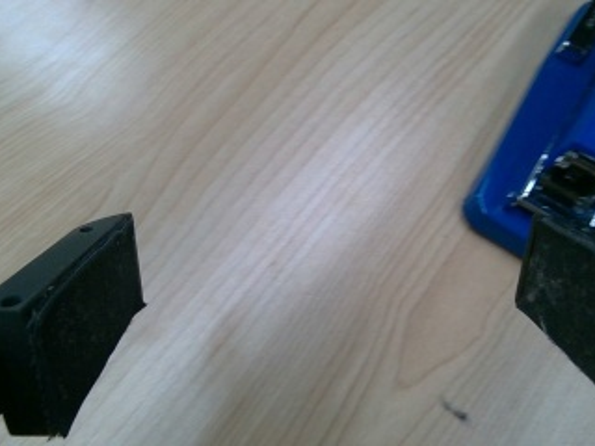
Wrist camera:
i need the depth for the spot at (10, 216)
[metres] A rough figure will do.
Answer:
0.16 m.
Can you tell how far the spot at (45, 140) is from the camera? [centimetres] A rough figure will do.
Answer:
17 cm.
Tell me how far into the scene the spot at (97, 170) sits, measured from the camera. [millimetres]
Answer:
163 mm.
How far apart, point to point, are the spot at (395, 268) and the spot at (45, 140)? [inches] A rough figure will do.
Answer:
6 in.
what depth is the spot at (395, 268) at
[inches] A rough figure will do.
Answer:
6 in.
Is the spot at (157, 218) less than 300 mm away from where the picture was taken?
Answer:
Yes.
